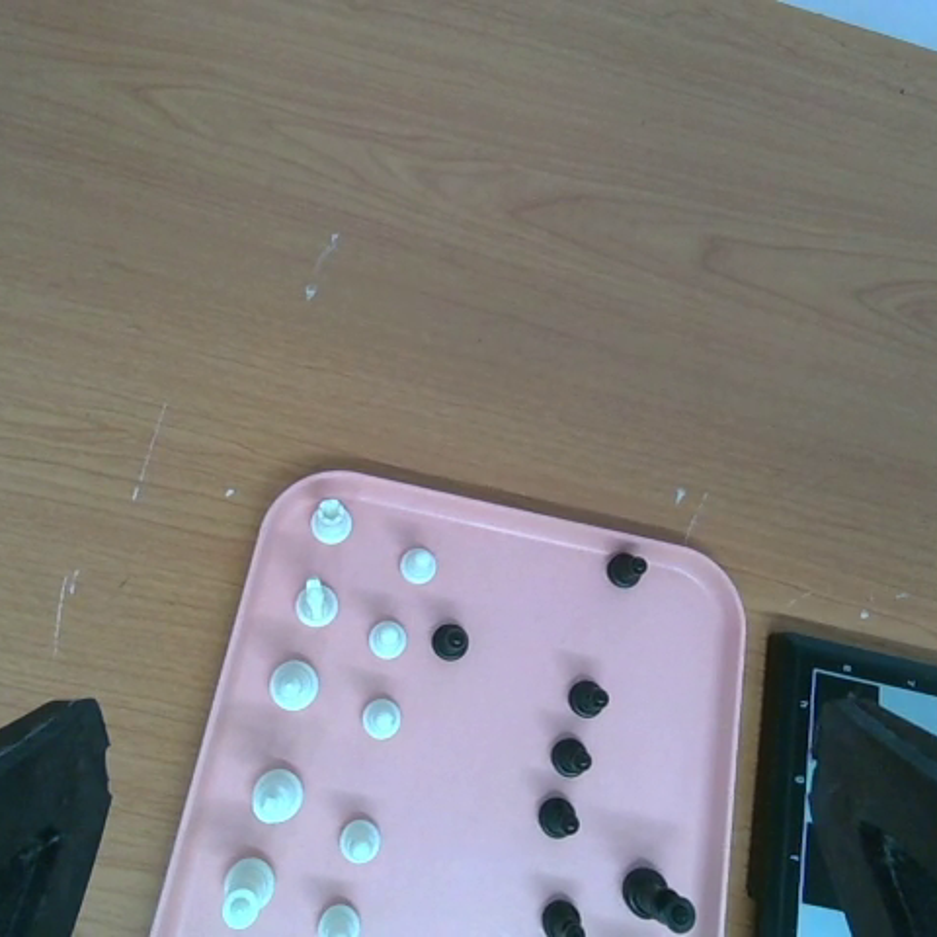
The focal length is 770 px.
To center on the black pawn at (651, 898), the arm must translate right.
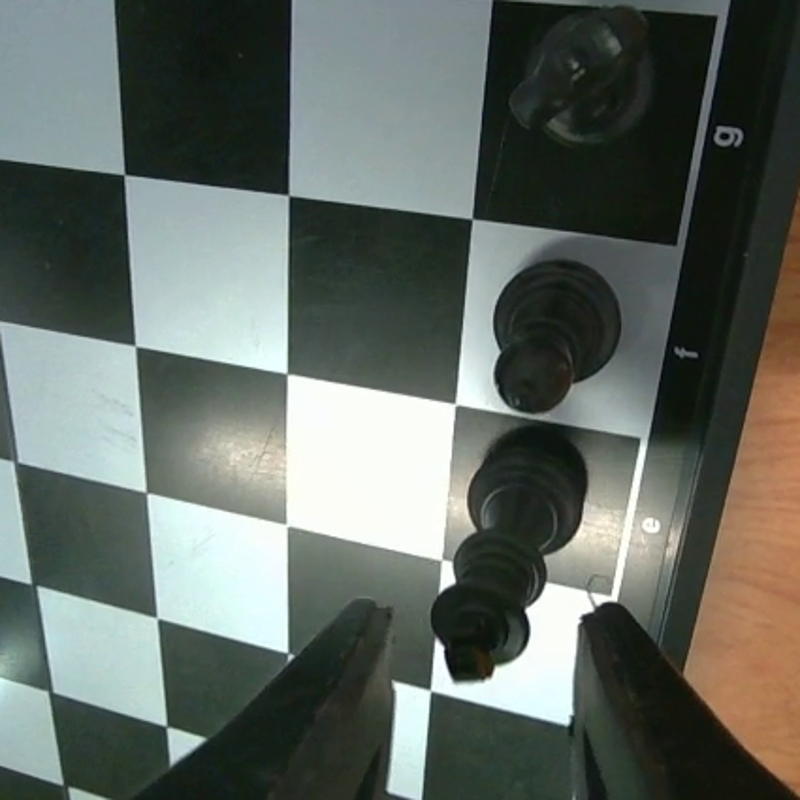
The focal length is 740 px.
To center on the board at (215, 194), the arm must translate left.
